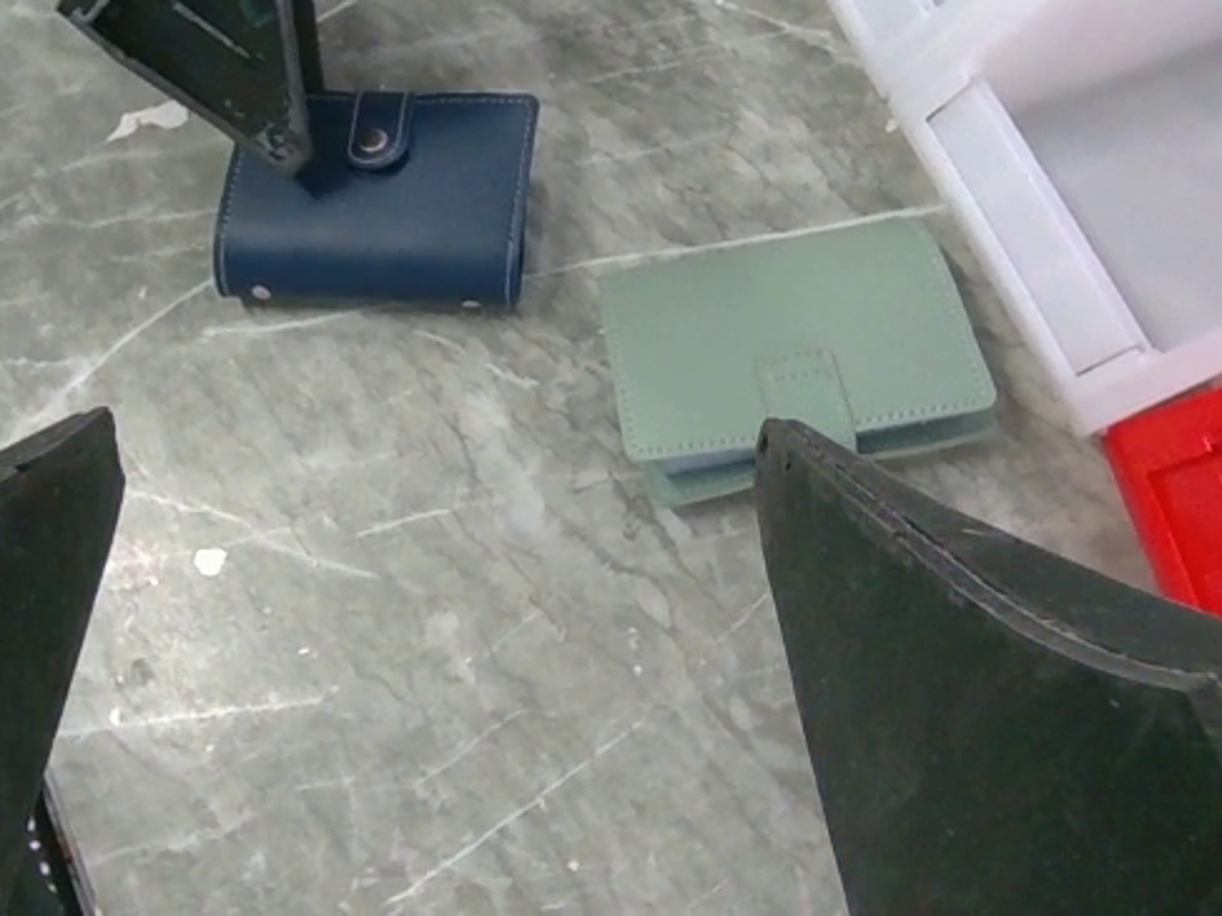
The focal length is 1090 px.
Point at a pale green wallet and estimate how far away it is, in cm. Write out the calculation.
Position in the image: (801, 327)
Edge pixels: (619, 394), (966, 317)
Size in the image = √((966 − 619)² + (394 − 317)²) = 355 px
Actual size ≈ 10.4 cm
Distance = focal length × actual size ÷ size in the image = 1090 × 10.4 ÷ 355 = 31.9 cm
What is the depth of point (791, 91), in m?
0.389
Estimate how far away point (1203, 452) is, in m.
0.278
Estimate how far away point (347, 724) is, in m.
0.331
